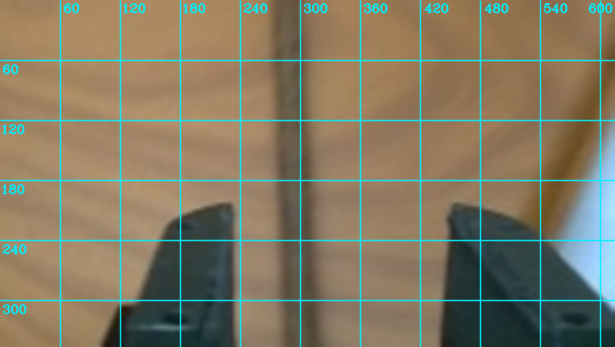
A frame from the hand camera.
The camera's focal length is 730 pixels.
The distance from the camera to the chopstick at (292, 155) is 16.7 centimeters.
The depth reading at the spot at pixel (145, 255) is 16.0 centimeters.
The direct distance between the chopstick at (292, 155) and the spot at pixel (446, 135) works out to 3.5 centimeters.
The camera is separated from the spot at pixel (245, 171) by 16.8 centimeters.
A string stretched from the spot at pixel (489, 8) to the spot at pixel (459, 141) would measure 3.8 centimeters.
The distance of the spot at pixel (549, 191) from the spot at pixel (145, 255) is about 8.9 centimeters.
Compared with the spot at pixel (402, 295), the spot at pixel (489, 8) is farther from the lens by 3.1 centimeters.
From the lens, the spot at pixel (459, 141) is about 16.6 centimeters away.
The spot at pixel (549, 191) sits 15.8 centimeters from the camera.
